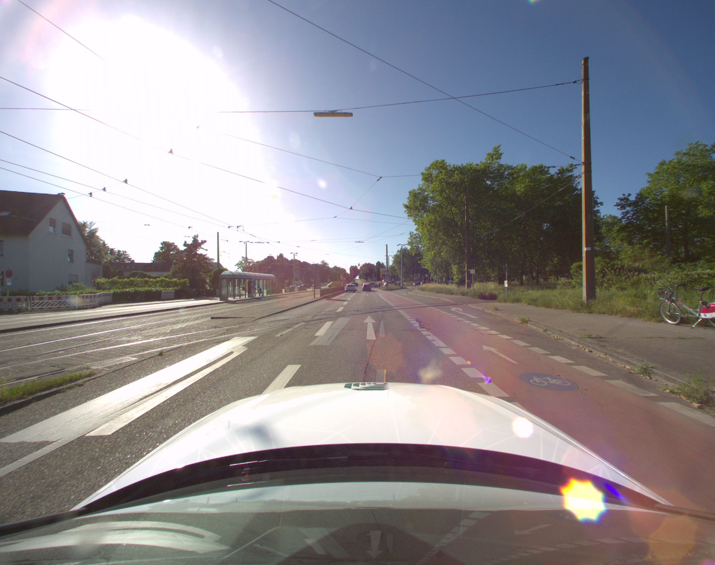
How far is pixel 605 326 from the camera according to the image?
7671 millimetres

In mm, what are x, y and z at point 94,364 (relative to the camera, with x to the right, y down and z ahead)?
(-5439, 1664, 5432)

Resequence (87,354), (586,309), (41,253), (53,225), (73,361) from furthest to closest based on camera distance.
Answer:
(53,225) > (41,253) > (586,309) > (87,354) > (73,361)

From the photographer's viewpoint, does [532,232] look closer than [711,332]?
No

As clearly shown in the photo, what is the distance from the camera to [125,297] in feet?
89.1

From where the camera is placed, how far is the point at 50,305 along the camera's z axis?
68.7 feet

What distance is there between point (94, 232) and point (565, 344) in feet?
226

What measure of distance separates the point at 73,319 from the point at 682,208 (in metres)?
58.5

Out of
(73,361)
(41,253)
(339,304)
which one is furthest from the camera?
(41,253)

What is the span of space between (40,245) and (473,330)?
38707 millimetres

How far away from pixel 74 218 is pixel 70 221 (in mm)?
431

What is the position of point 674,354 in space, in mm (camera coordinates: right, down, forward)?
(5699, 1317, 4886)

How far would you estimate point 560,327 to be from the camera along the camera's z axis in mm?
7947

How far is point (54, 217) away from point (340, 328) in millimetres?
37018

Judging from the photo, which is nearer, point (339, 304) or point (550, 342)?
point (550, 342)

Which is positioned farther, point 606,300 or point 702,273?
point 702,273

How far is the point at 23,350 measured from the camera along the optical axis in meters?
6.57

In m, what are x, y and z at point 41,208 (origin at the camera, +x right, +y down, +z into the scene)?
(-31.93, -7.11, 26.61)

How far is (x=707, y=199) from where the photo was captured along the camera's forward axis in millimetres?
31759

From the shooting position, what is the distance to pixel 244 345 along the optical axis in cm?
672

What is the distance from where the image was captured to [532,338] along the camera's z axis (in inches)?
277

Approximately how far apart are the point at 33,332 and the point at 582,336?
1732cm

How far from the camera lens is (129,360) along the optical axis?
5465 mm
